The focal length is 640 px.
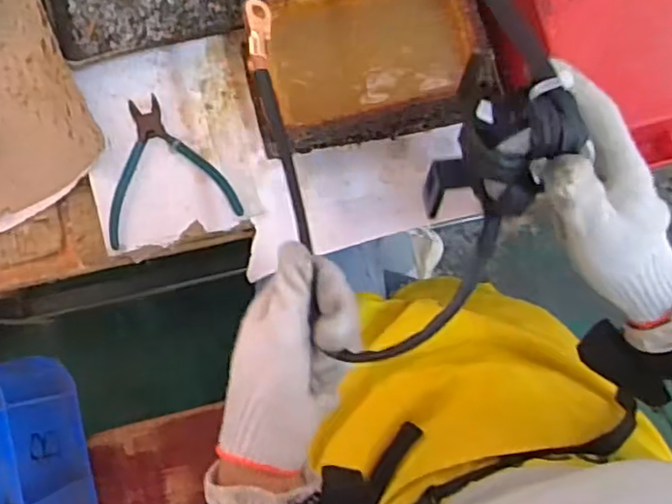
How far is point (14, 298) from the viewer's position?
4.393ft

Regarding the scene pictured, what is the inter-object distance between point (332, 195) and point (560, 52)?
0.779 feet

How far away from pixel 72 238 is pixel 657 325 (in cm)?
54.2

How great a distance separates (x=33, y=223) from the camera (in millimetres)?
660

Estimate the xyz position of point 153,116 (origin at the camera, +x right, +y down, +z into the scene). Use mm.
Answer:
(-181, -134, 638)

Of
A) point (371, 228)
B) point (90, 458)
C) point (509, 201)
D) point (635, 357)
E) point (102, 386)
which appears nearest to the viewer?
point (509, 201)

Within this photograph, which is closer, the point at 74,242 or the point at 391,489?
the point at 391,489

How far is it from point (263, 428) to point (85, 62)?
17.02 inches

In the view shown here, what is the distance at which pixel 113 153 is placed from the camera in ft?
2.064

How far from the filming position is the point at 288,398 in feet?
1.292

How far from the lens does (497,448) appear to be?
486mm

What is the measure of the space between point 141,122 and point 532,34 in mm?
374

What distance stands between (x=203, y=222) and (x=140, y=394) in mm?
996

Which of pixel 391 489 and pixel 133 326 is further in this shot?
pixel 133 326

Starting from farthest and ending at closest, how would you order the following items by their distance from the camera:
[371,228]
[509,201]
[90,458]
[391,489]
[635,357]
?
[90,458]
[371,228]
[391,489]
[635,357]
[509,201]

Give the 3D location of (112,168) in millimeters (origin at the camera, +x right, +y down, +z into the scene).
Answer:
(-218, -81, 629)

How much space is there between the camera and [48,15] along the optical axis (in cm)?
63.4

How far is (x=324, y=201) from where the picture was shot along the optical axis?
24.33 inches

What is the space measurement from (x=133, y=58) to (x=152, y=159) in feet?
0.342

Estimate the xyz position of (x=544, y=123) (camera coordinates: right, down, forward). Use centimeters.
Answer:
(11.1, -6.8, 33.9)

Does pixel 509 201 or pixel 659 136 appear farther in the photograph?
pixel 659 136

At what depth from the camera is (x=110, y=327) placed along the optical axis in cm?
147.4

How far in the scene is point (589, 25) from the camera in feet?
1.682
